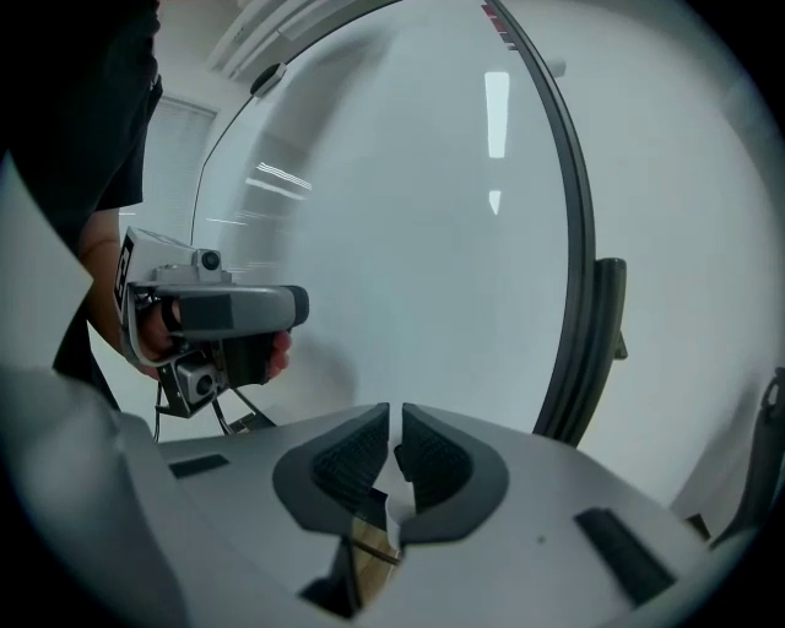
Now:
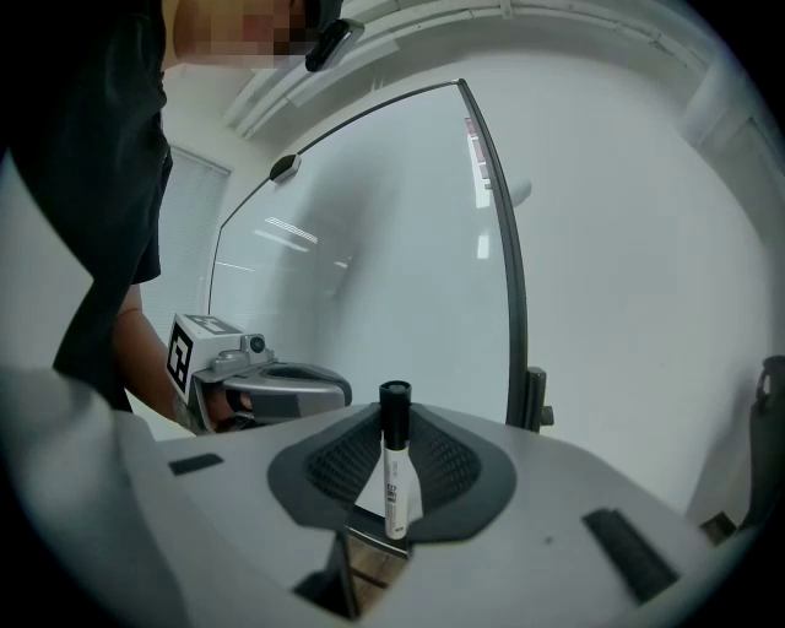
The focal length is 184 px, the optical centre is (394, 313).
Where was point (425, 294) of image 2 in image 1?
[430, 148]
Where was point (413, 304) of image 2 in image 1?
[413, 163]
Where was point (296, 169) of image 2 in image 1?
[280, 77]
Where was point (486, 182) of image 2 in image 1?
[510, 44]
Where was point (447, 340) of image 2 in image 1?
[466, 207]
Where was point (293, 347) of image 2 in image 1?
[260, 262]
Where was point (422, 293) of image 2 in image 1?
[426, 147]
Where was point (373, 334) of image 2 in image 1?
[352, 216]
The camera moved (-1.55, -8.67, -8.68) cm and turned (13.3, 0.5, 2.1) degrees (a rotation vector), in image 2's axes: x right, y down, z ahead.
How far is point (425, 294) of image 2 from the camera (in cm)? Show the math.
In image 1: (430, 148)
Lens distortion: too large to triangulate
Depth by eye ≈ 24.6 cm
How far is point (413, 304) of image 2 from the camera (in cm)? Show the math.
In image 1: (413, 163)
Lens distortion: too large to triangulate
Depth by eye ≈ 25.2 cm
